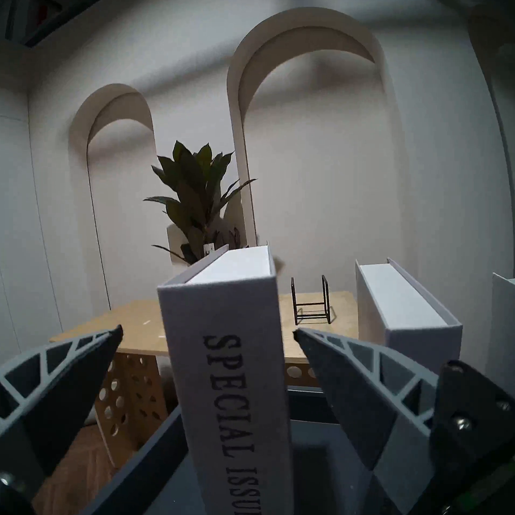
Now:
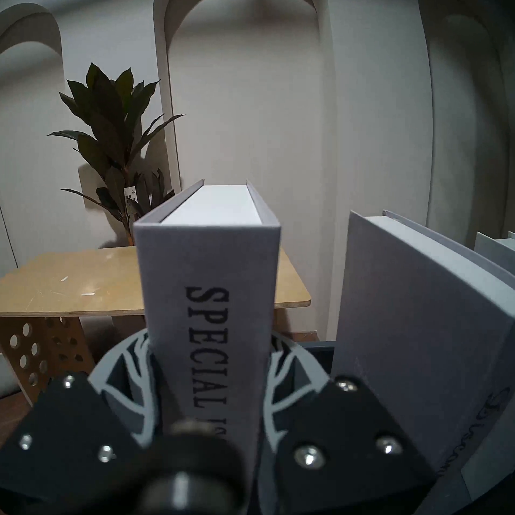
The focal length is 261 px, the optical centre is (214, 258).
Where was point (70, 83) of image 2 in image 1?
[160, 158]
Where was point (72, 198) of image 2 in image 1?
[160, 253]
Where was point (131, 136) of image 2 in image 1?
[211, 200]
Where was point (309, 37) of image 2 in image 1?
[373, 94]
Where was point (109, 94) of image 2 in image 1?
[192, 165]
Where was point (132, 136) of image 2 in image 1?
[212, 200]
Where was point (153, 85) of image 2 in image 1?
[229, 155]
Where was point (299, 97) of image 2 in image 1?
[370, 152]
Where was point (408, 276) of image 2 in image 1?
[372, 309]
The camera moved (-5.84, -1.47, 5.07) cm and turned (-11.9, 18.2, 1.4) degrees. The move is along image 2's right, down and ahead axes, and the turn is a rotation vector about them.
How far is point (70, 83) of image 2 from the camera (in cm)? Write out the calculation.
In image 1: (160, 158)
Lens distortion: too large to triangulate
Estimated depth ≈ 85.8 cm
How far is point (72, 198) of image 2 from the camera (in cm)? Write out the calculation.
In image 1: (160, 253)
Lens distortion: too large to triangulate
Estimated depth ≈ 153.2 cm
